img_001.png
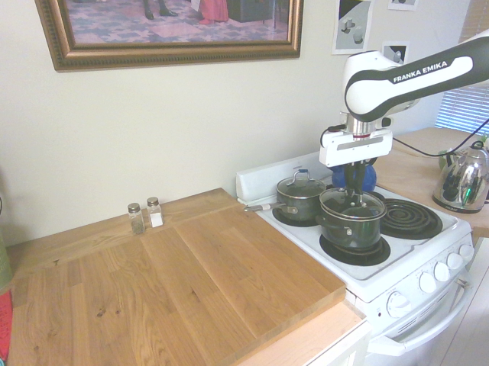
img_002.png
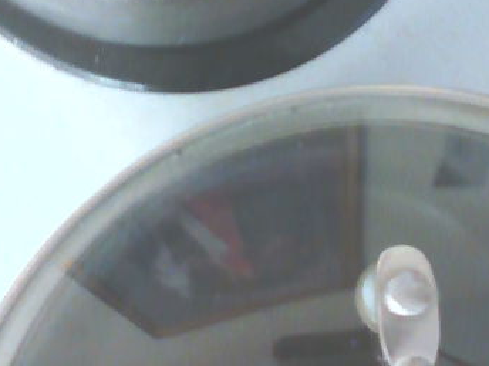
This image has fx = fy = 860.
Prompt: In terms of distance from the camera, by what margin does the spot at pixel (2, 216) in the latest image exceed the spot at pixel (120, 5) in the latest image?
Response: 7.6 cm

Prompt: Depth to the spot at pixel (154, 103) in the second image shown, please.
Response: 28.2 cm

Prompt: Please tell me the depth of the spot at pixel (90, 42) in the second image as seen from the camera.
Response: 27.5 cm

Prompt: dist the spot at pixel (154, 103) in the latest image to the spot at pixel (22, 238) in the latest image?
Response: 6.1 cm

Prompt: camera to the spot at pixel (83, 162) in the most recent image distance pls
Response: 28.1 cm

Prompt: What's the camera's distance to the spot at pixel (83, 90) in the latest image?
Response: 28.0 cm

